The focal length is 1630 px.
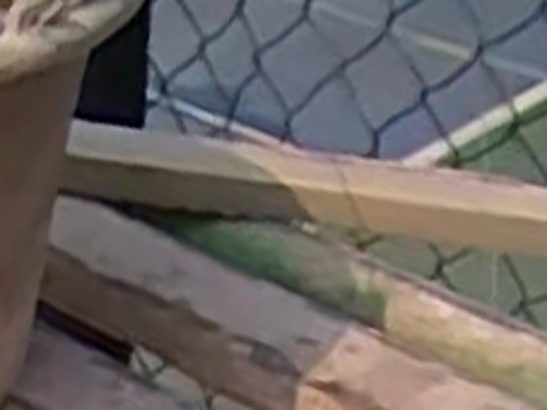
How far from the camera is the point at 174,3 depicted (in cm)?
132.1

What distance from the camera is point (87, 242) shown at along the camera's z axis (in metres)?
0.865

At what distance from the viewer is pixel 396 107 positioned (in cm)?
119.6

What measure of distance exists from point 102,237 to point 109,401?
16.0cm

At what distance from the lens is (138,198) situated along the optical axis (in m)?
0.936

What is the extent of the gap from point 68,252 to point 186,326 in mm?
89

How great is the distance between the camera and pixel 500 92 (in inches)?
46.28

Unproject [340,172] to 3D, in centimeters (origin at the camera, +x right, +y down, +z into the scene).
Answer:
(3.5, -1.7, 87.9)

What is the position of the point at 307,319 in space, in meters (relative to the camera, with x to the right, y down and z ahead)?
(0.016, 0.056, 0.798)

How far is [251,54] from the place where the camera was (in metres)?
1.283

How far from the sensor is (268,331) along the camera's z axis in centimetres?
79.5

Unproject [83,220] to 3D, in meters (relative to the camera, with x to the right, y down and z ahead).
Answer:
(-0.102, 0.008, 0.878)

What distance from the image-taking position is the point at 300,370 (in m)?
0.767

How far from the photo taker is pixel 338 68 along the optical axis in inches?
48.51
